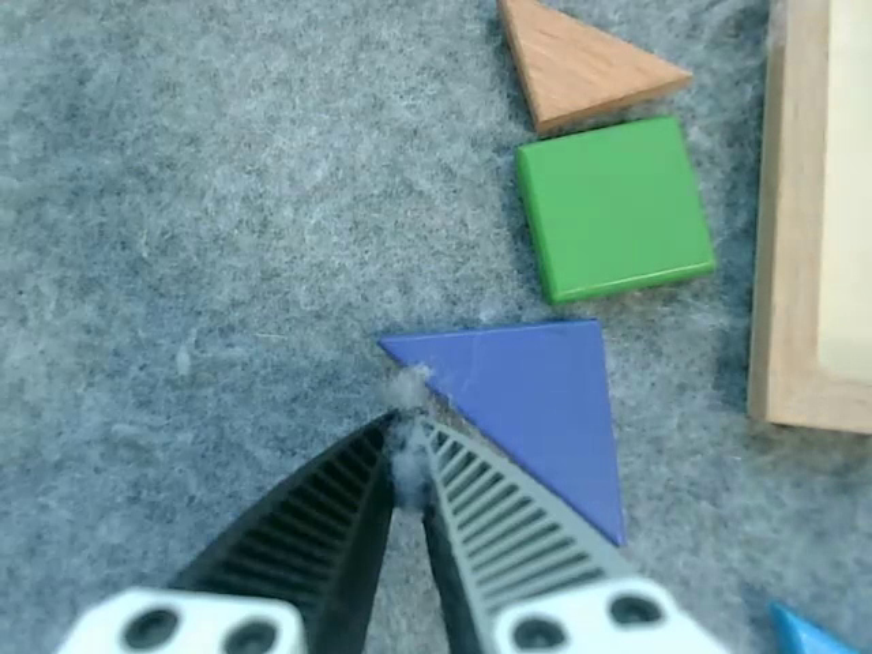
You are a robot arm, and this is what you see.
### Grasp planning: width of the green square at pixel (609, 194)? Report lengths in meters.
0.04 meters

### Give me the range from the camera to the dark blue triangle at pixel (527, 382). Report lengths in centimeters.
13 centimeters

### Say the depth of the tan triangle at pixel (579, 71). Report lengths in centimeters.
13 centimeters

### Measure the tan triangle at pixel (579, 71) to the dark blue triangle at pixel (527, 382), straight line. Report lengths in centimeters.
7 centimeters

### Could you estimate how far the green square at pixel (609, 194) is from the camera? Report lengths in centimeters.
13 centimeters

